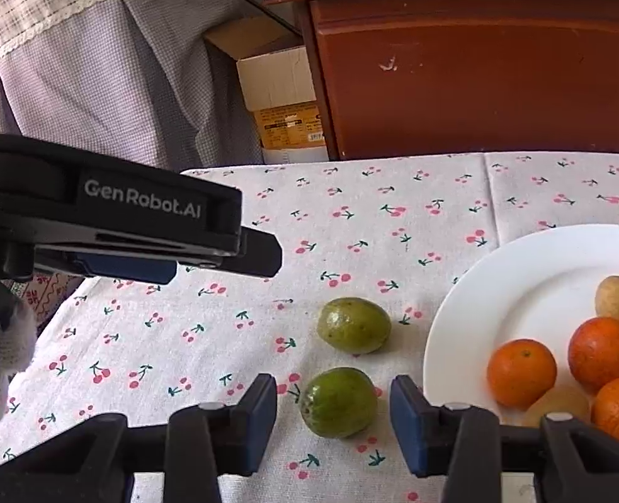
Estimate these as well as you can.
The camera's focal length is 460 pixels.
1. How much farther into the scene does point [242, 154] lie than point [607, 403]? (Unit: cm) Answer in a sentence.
The distance from the camera to point [242, 154] exceeds that to point [607, 403] by 48.0 centimetres.
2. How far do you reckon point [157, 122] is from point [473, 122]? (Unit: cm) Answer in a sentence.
The real-world distance between point [157, 122] and point [473, 122] is approximately 35.5 centimetres.
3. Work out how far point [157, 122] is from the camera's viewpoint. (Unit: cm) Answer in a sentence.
The depth of point [157, 122] is 52.2 centimetres.
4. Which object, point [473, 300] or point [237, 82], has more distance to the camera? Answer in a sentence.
Of point [473, 300] and point [237, 82], the one sitting further away is point [237, 82].
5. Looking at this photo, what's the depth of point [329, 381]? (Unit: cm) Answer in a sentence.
Along the camera's viewing axis, point [329, 381] is 17.4 centimetres out.
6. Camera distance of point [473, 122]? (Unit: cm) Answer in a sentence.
Looking through the camera, point [473, 122] is about 37.3 centimetres away.
